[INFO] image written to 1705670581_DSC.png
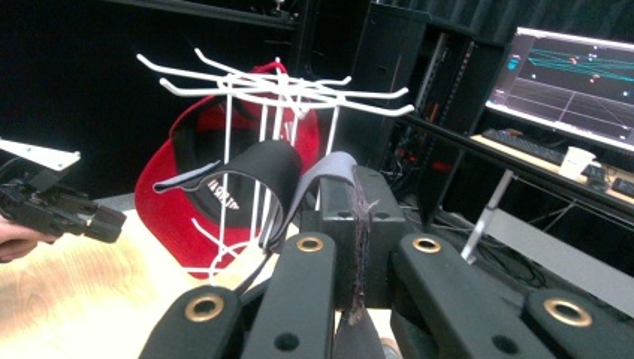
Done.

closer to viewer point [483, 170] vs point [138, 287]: point [138, 287]
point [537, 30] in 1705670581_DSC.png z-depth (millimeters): 1307
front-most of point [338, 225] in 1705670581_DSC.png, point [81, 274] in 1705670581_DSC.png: point [338, 225] in 1705670581_DSC.png
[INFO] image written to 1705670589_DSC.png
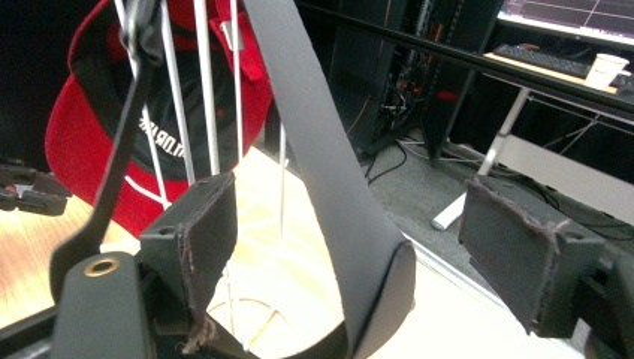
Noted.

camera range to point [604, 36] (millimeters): 1114
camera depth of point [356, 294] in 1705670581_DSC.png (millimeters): 83
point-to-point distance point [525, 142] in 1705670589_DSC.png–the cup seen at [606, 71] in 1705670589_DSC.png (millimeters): 537
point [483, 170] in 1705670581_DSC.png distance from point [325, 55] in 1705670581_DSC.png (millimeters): 1232
